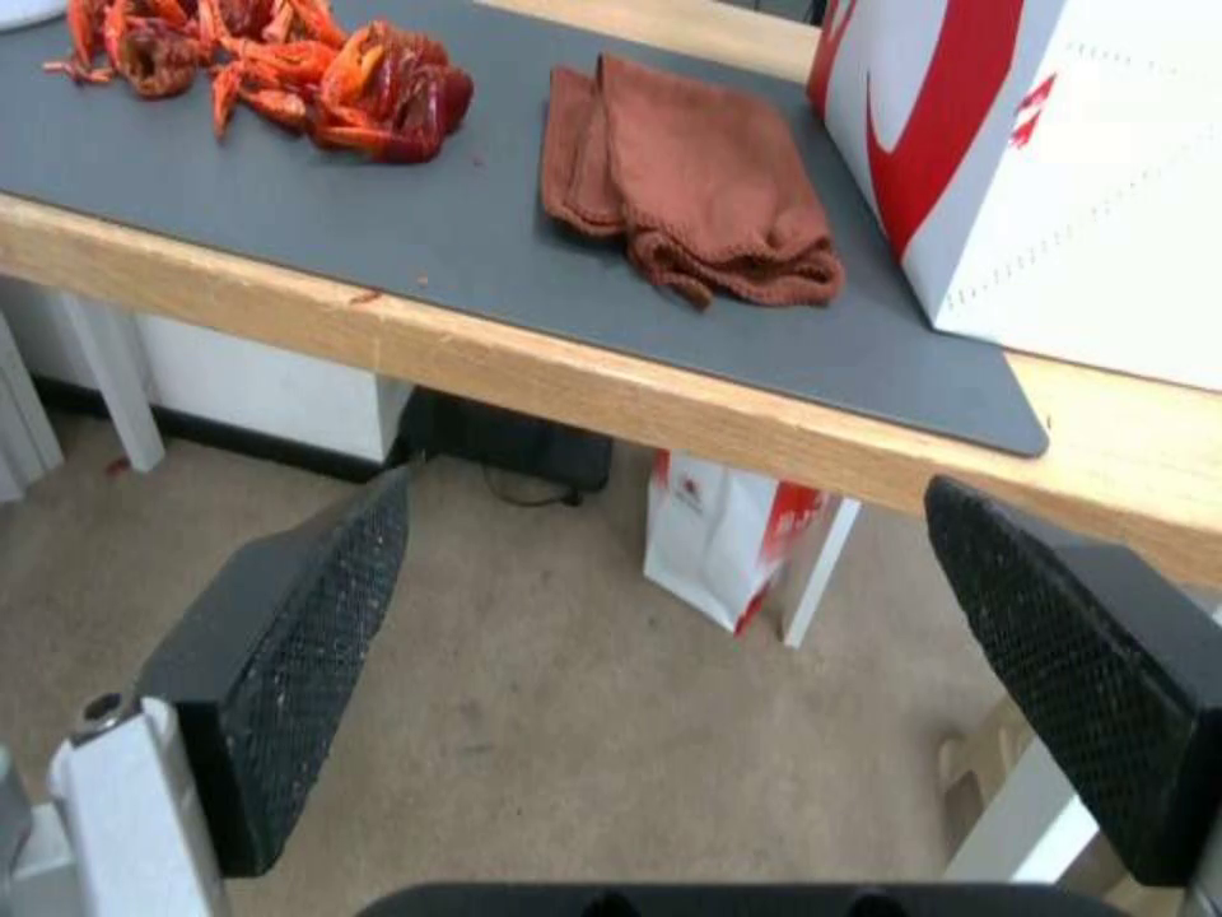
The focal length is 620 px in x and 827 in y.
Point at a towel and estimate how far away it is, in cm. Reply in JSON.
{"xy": [672, 163], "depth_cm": 33.3}
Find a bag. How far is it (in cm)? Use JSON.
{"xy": [723, 526], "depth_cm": 106.0}
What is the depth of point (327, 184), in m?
0.29
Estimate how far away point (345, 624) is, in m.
0.10
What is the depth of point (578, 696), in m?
1.02
